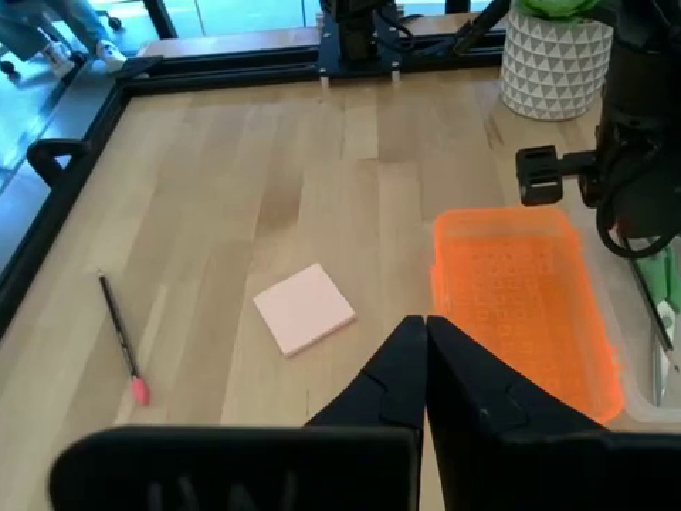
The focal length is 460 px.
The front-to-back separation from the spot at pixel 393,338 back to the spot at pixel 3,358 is 381 mm.
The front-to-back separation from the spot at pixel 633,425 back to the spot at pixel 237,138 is 310 mm.
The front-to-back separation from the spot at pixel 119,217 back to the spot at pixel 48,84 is 2069 mm.
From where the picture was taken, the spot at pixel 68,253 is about 552 mm away.
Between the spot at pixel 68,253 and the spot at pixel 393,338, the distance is 561 mm.
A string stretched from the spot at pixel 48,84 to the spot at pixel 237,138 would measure 2578 mm.
